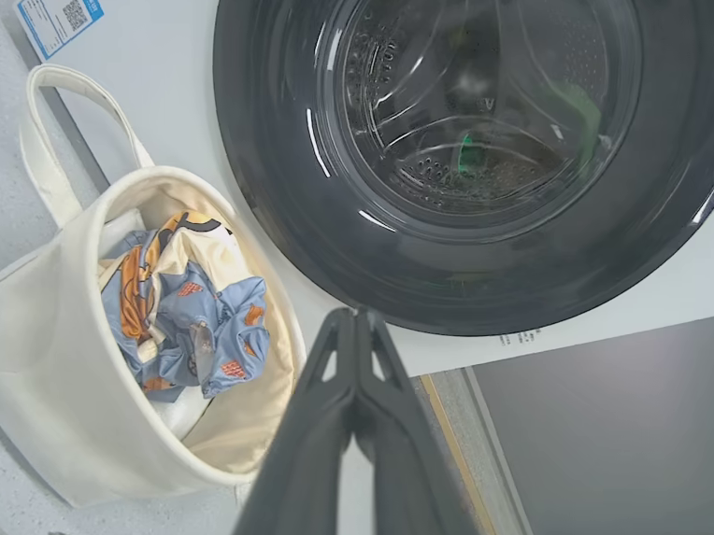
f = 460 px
closer one? the spot at pixel (x=533, y=250) / the spot at pixel (x=55, y=310)
Answer: The spot at pixel (x=55, y=310).
Report the depth value at the spot at pixel (x=442, y=301). Round it.
Answer: 20 in.
How far is the spot at pixel (x=210, y=272) from me, looking through this camera? Round it.
Answer: 17 in.
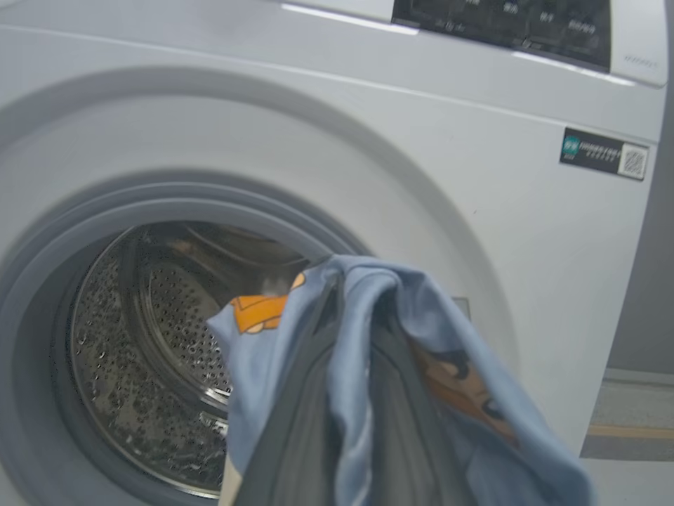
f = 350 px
Report the depth value at the spot at pixel (x=310, y=88). Round it.
Answer: 9 in.
How far is the spot at pixel (x=62, y=131) from me, looking through this camera? Round it.
Answer: 9 in.
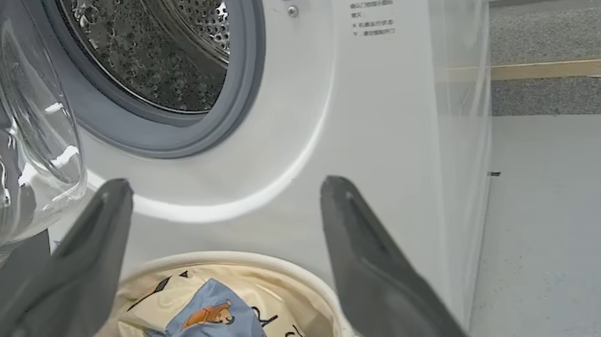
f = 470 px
Report the depth value at the spot at pixel (x=269, y=48). Round it.
Answer: 16 in.
How far is the spot at pixel (x=237, y=336) from me, looking through this camera? Round it.
Answer: 16 in.
